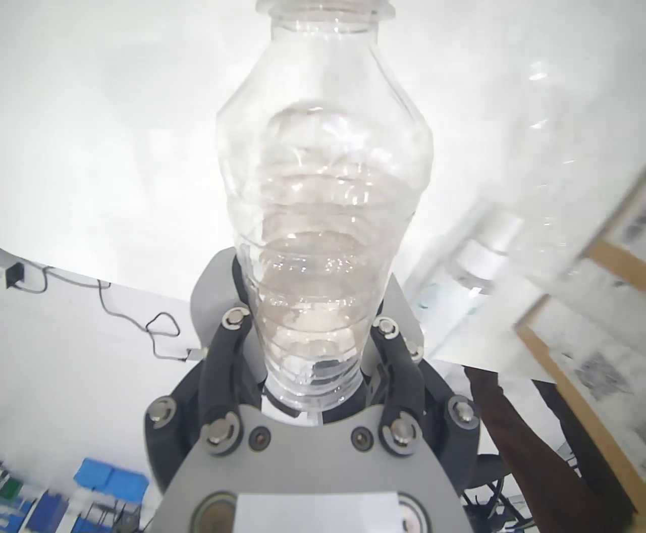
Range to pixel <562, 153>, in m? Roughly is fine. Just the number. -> 0.14
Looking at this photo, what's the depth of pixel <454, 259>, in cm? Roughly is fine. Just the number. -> 18
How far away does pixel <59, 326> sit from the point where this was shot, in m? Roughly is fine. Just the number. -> 1.13
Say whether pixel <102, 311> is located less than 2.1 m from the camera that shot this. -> Yes
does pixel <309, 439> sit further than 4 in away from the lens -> No
